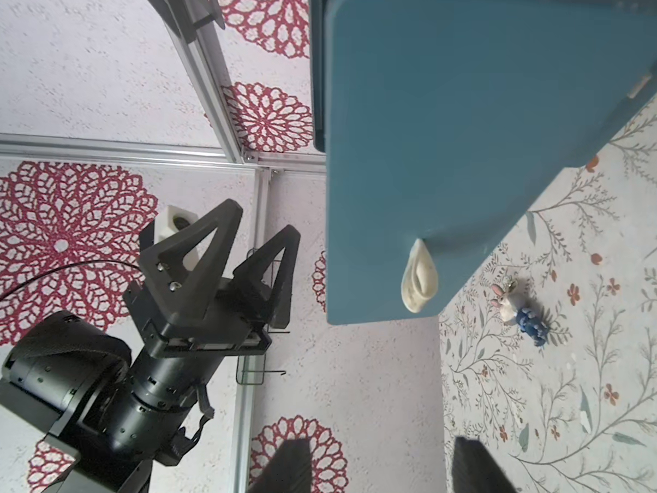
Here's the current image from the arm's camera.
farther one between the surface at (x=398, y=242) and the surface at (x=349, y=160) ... the surface at (x=398, y=242)
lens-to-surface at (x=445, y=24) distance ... 62 mm
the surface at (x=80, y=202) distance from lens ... 845 mm
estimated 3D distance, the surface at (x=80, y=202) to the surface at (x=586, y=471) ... 956 mm
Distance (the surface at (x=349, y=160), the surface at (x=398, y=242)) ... 49 mm
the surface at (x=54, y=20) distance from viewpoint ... 563 mm
